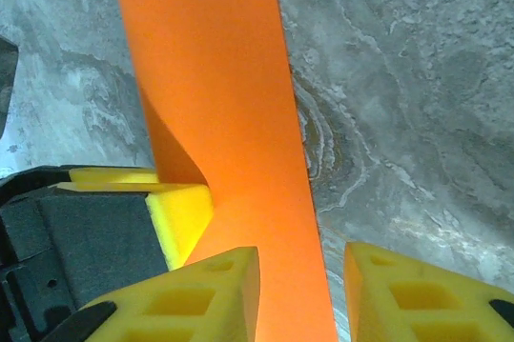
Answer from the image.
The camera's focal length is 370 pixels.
[request] Tell me whether the orange sheet at (203, 18) sits left of the fingers. Return a boolean.
[reply] True
[request] Given the gripper's current pointing direction, how far ahead of the fingertips is the orange sheet at (203, 18), in centimeters?
[reply] 9.6
[request] In the wrist image, what vertical offset does the orange sheet at (203, 18) have from the end effector's pointing axis, in centimeters?
[reply] up: 4.3
